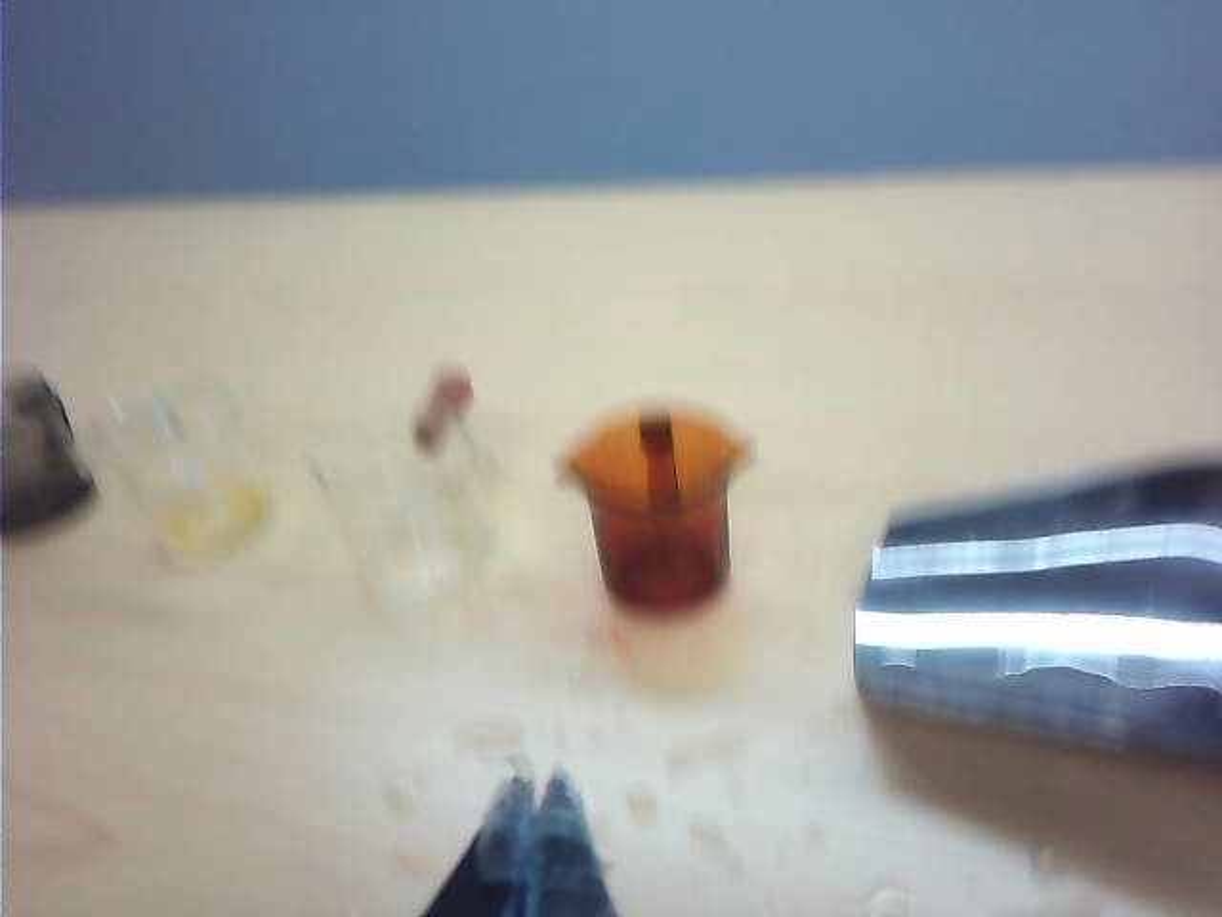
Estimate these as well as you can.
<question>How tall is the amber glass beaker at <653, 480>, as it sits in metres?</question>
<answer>Its top is 0.057 meters up.</answer>
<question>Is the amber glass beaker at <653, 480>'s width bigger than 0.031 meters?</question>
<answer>yes</answer>
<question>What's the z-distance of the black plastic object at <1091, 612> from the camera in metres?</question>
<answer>Looks like 0.283 meters.</answer>
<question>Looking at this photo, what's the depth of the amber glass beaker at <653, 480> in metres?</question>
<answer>0.322 meters or so.</answer>
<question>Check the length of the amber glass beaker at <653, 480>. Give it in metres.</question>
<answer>Looks like 0.073 meters.</answer>
